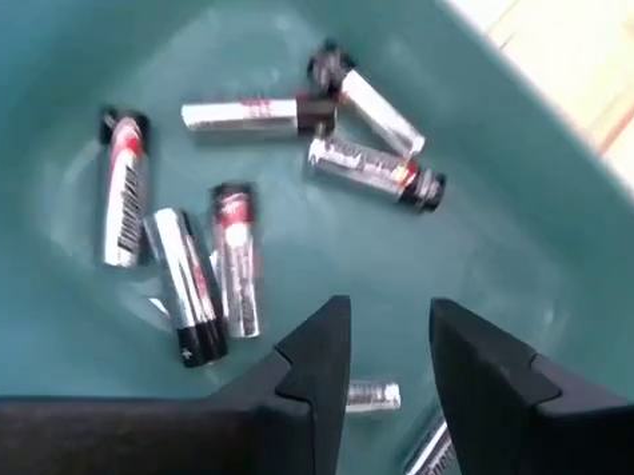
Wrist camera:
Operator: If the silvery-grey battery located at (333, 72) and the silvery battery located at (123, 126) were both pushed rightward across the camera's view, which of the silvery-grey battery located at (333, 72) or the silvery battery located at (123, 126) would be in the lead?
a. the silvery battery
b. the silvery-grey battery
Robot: b
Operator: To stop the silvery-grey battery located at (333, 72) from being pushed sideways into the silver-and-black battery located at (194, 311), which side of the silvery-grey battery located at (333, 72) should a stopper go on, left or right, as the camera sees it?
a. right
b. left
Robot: b
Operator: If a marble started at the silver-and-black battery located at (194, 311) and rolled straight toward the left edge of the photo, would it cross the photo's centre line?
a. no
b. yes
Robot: a
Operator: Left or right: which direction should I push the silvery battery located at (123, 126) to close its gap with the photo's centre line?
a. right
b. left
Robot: a
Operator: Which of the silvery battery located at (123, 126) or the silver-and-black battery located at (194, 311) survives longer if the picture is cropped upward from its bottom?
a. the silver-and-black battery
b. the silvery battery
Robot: b
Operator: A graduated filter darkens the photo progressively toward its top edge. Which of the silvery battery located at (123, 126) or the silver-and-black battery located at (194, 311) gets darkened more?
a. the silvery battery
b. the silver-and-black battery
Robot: a
